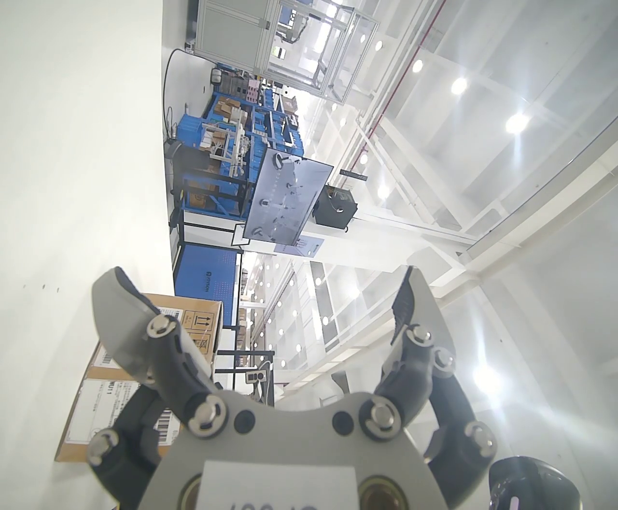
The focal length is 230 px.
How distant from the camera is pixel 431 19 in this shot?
402.8 centimetres

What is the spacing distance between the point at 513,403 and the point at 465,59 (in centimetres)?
623.2

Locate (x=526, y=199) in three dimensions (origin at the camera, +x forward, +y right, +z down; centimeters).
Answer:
(365.6, 388.6, -100.3)

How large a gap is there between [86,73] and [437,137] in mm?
5715

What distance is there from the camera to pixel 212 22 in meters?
2.346

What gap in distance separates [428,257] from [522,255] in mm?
1614

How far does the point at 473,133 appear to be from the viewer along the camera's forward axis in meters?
4.024

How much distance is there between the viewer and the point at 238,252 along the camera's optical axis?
4252 millimetres

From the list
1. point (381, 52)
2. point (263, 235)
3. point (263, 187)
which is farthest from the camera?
point (381, 52)

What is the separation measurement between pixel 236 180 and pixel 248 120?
94.56 inches

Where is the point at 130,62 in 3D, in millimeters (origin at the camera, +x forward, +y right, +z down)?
(257, -200, -238)

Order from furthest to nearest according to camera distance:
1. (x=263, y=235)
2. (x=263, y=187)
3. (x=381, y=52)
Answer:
(x=381, y=52) > (x=263, y=235) > (x=263, y=187)

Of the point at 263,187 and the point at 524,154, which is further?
the point at 524,154

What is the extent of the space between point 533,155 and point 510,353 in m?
3.407

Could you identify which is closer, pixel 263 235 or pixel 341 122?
pixel 263 235

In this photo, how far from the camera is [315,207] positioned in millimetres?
3856

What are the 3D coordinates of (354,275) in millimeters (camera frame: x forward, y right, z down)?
(5326, 1359, 377)

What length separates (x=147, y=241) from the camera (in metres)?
0.462

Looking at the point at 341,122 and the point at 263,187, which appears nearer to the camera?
the point at 263,187

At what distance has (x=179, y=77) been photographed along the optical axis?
250.2cm

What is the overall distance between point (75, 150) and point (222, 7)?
3341mm

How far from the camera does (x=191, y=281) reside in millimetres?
3645

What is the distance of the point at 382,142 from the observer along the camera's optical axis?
5.357 metres
